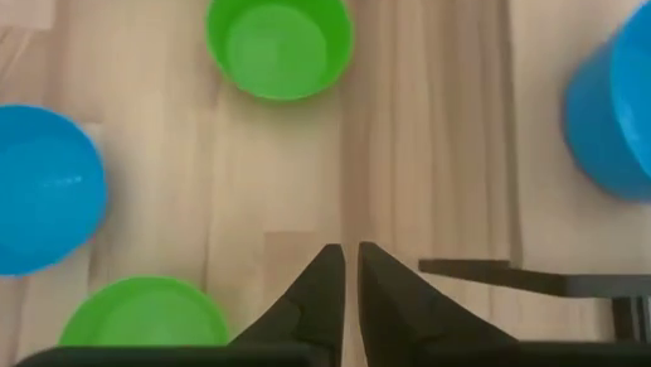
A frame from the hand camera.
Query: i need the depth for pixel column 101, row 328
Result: The camera is 0.306 m from pixel column 101, row 328.
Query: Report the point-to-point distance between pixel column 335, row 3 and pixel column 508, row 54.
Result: approx 0.161 m
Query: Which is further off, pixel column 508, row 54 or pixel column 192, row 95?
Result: Pixel column 192, row 95 is further.
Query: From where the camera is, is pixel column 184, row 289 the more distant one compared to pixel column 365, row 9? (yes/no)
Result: no
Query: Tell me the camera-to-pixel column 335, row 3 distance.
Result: Maybe 0.348 m.
